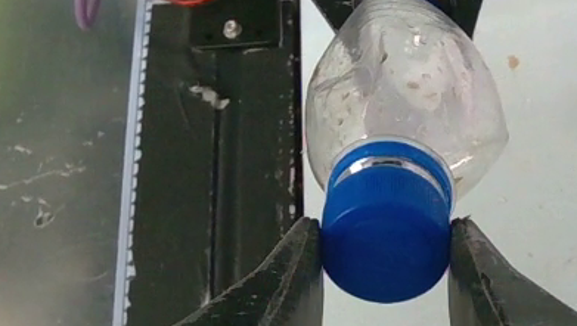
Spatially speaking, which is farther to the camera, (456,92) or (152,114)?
(152,114)

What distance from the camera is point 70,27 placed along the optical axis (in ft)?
1.814

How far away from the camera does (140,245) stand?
480 millimetres

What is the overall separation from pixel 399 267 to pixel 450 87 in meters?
0.061

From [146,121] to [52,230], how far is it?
104 millimetres

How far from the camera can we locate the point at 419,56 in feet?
0.578

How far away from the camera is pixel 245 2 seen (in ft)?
1.713

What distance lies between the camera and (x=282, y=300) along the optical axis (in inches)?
3.88

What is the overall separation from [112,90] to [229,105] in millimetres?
95

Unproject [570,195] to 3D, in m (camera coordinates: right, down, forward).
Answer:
(0.202, 0.023, 0.431)

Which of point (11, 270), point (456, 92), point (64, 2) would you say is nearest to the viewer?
point (456, 92)

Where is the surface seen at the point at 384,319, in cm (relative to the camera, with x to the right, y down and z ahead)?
(6.7, 10.7, 43.2)

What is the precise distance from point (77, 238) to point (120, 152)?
69 mm

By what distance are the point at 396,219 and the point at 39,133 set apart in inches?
17.66

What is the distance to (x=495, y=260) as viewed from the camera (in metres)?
0.108

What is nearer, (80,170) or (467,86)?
(467,86)

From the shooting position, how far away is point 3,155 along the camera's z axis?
0.526 meters

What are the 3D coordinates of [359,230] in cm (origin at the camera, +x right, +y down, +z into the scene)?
(1.5, 1.4, 13.4)

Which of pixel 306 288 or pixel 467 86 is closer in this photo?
pixel 306 288

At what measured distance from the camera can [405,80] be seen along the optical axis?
172mm

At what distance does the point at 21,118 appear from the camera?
53.4cm

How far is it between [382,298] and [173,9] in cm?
44.1

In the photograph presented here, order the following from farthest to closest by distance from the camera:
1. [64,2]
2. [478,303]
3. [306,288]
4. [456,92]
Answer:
1. [64,2]
2. [456,92]
3. [306,288]
4. [478,303]
